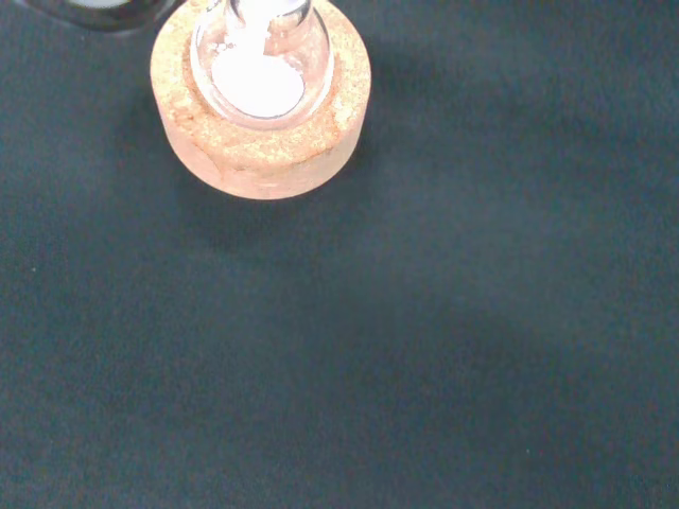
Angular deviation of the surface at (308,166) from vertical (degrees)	0
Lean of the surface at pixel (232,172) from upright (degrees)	0
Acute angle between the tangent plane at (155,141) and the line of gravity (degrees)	90
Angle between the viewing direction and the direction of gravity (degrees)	21
